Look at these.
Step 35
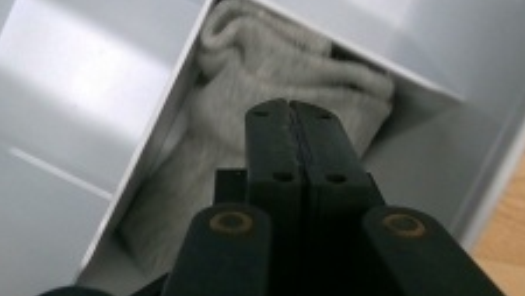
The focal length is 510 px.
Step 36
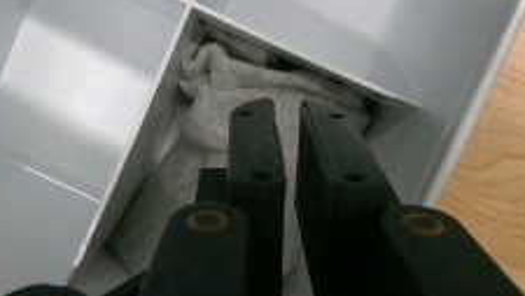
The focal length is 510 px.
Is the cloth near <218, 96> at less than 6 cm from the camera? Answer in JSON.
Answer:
{"result": false}
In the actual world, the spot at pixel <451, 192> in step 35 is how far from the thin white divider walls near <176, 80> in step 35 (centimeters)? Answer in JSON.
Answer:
{"result_cm": 6.1}
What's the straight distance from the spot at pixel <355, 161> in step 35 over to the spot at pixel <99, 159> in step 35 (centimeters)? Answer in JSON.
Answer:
{"result_cm": 10.2}
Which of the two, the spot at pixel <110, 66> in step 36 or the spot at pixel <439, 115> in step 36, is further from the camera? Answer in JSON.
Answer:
{"result": "spot at pixel <110, 66> in step 36"}
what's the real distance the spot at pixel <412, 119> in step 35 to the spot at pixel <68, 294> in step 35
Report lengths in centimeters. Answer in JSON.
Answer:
{"result_cm": 9.4}
